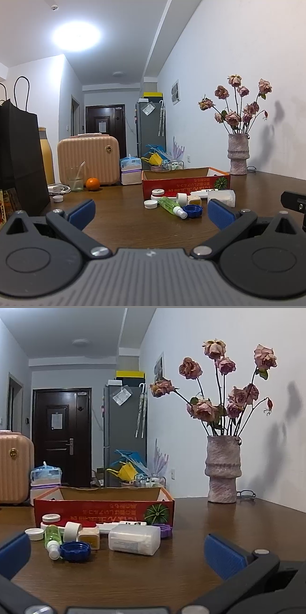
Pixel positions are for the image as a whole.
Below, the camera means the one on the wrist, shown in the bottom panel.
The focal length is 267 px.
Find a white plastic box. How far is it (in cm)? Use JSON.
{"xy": [134, 539], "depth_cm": 46.0}
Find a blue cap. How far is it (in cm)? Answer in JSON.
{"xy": [74, 551], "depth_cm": 43.3}
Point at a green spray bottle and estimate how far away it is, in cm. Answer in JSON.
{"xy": [52, 537], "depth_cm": 47.5}
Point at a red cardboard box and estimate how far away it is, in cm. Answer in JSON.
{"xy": [104, 507], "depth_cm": 60.8}
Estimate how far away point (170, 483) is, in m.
2.390
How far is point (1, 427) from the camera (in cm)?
342.3
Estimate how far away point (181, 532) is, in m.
0.584
